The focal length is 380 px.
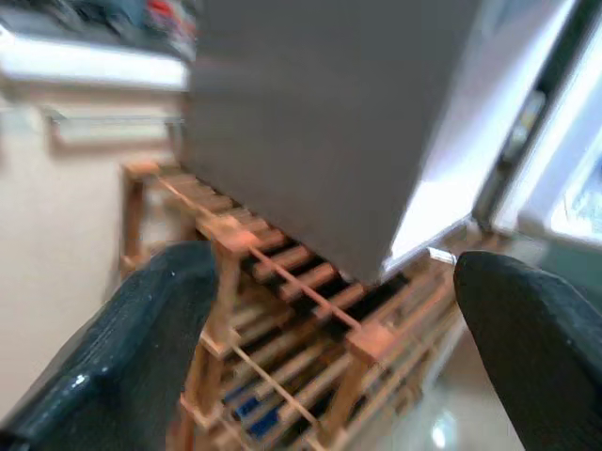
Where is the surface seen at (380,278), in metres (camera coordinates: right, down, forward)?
(0.100, 0.066, 0.488)

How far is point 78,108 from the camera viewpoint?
513 mm

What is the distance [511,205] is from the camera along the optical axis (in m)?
0.692

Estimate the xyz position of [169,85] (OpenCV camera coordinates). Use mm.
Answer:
(-204, -219, 590)

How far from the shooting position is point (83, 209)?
0.592 meters

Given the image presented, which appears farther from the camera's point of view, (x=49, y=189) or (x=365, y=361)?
(x=49, y=189)

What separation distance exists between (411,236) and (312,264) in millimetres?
141

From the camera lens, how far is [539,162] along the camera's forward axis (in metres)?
0.655

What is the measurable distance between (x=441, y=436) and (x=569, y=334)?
1159 millimetres

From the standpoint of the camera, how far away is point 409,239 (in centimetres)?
51.2

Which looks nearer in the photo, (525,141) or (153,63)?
(153,63)

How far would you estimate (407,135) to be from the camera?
0.422 meters

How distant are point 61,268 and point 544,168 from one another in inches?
32.39

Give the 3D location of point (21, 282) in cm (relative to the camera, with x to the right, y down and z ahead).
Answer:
(-42.3, 8.3, 57.7)

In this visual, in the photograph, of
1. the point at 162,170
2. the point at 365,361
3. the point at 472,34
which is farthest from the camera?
the point at 162,170

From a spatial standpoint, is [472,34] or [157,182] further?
[157,182]

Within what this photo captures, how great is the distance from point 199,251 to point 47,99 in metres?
0.519

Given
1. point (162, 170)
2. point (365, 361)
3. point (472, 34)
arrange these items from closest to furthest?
point (472, 34), point (365, 361), point (162, 170)

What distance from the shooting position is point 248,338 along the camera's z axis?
23.18 inches

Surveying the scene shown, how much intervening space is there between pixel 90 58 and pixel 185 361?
537 mm

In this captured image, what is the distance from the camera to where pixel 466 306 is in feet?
0.318

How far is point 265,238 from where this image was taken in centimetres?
53.6

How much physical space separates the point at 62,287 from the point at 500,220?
77.8cm
